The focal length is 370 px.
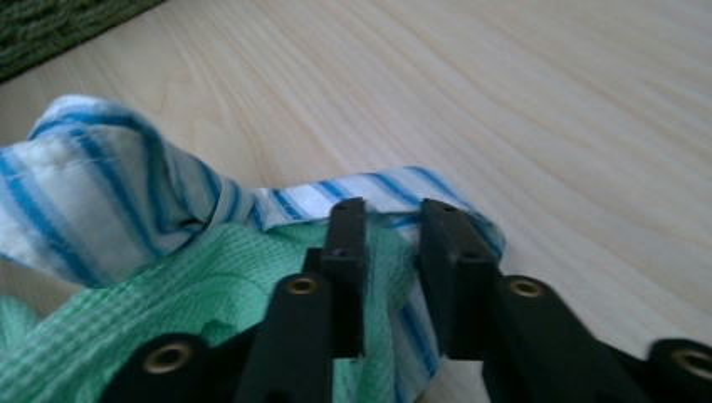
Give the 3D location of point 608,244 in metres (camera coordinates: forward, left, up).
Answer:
(0.133, -0.094, -0.015)

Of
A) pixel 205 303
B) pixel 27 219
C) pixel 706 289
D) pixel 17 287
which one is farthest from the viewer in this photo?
pixel 17 287

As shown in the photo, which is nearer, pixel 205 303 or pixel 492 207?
pixel 205 303

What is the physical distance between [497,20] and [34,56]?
266 mm

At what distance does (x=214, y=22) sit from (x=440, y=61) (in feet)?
0.459

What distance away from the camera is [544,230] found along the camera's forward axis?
13.8cm

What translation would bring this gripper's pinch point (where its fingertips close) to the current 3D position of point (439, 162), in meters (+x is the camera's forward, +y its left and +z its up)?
(0.045, -0.028, 0.026)

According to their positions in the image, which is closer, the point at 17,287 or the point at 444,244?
the point at 444,244

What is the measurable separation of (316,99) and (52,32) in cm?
16.5

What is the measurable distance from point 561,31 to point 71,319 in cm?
23.2

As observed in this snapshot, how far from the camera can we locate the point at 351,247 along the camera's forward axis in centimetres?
7.7

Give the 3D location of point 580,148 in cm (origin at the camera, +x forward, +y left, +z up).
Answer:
(15.3, -9.5, 2.3)

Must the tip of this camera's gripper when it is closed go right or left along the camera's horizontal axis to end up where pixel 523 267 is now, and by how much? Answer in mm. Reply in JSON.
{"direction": "right", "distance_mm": 53}

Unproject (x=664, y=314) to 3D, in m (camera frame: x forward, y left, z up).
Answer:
(0.121, -0.104, -0.038)

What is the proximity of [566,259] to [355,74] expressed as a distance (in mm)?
128

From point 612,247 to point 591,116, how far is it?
6.1cm

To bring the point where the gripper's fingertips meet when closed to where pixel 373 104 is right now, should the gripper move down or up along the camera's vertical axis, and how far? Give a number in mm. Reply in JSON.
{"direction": "up", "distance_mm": 55}

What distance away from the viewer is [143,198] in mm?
92

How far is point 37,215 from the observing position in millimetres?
79

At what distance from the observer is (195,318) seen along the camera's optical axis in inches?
4.00

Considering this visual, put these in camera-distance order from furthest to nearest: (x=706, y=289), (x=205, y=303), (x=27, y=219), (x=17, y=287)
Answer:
(x=17, y=287), (x=706, y=289), (x=205, y=303), (x=27, y=219)

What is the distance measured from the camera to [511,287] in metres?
0.069

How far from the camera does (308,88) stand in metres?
0.187

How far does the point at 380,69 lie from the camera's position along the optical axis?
0.186 meters

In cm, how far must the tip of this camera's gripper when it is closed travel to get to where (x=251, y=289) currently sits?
4.3

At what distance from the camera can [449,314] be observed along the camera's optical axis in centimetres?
7.4

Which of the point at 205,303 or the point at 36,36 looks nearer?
the point at 205,303
